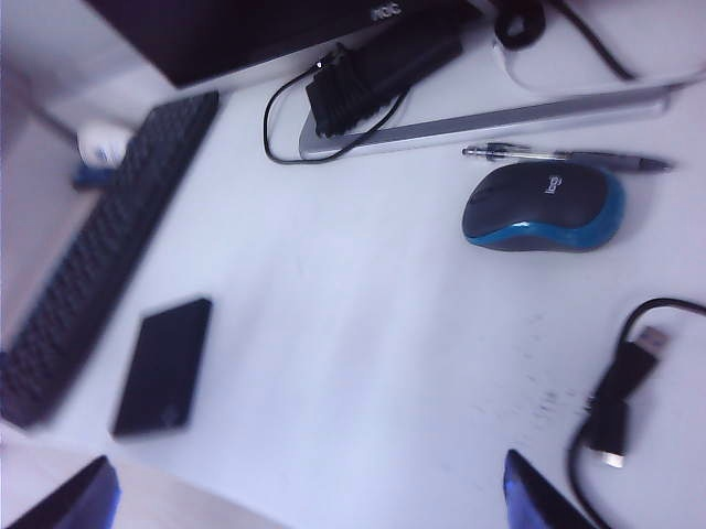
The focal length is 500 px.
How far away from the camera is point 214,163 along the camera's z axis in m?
0.592

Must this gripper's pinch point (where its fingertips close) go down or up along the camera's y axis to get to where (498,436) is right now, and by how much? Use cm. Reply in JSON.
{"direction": "down", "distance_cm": 5.9}

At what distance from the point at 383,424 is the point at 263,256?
208 millimetres

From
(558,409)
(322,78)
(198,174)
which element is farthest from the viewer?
(198,174)

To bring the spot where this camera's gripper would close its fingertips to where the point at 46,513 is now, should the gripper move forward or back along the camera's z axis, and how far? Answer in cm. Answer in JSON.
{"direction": "back", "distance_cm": 1.8}

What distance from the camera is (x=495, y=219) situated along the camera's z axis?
1.031ft

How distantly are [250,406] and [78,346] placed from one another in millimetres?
247

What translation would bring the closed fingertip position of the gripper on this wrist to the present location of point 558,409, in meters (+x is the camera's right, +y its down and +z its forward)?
(0.115, 0.041, 0.171)

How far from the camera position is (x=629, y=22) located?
0.365 m

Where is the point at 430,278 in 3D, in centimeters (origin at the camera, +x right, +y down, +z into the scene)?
(5.0, 1.1, 35.1)

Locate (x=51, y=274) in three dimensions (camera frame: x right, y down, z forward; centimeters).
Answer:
(-37.6, 1.5, 61.6)

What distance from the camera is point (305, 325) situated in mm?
391

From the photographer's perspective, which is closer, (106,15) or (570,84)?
(570,84)

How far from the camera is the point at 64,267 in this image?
0.608 m

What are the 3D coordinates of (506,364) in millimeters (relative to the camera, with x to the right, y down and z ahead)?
(86, 59, 293)

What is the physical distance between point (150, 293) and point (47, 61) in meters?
0.471

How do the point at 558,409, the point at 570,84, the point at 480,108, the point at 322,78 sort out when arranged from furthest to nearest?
the point at 322,78 → the point at 480,108 → the point at 570,84 → the point at 558,409

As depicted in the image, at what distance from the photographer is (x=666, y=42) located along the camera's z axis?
339mm

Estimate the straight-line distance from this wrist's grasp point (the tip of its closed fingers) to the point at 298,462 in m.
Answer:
0.259

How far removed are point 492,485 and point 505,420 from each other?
0.034 metres

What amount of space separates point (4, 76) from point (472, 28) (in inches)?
29.50

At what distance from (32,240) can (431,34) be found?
747 mm

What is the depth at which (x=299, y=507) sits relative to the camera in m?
0.318

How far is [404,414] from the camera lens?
1.022 feet

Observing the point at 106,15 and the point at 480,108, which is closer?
the point at 480,108

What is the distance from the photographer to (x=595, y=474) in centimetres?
24.5
